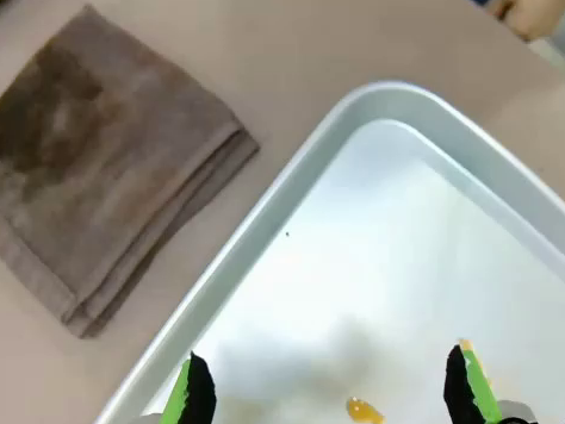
How far does the camera sit from the metal tray at pixel x=289, y=207? No need to be exact.
25 centimetres
What depth would a depth sensor at the camera report for pixel x=259, y=108? No need to be exact.
27 centimetres
Distance of the folded brown cloth at pixel x=91, y=154 from the lens? No need to be exact.
24 centimetres
Distance of pixel x=42, y=311 from the lens? No need to be exact.
23 centimetres
If I'm looking through this camera, how far away is pixel x=295, y=209? No need to be exact.
25 centimetres
